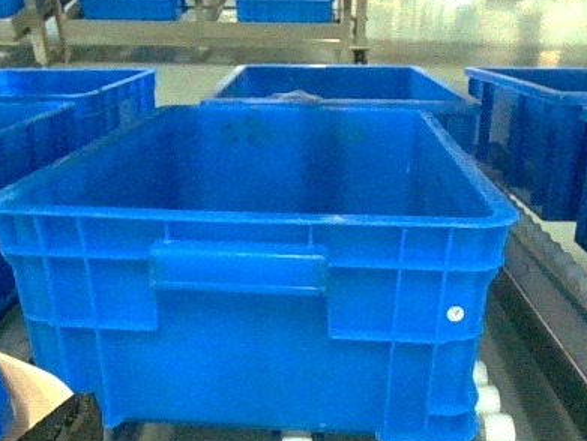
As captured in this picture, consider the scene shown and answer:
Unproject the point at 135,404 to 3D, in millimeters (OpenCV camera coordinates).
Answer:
(-107, 125, 396)

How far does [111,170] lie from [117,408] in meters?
0.234

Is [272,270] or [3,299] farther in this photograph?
[3,299]

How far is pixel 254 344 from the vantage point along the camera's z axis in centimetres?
37.2

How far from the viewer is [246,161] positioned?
76.5cm

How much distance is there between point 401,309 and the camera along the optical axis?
35.7cm

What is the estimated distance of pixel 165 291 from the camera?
1.184 ft

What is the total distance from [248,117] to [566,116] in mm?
406

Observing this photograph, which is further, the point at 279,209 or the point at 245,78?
the point at 245,78

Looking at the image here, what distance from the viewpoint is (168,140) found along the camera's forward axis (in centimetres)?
72.8

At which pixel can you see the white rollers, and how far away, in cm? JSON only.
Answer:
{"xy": [494, 432], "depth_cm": 41.6}

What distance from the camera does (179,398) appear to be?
1.284ft

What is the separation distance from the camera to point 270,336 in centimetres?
36.9

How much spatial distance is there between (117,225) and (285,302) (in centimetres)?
10.8

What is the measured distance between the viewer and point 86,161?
19.43 inches

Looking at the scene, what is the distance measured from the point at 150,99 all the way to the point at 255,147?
1.442 ft

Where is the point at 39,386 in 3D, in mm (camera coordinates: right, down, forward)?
(-112, 74, 258)

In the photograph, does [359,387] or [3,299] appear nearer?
[359,387]
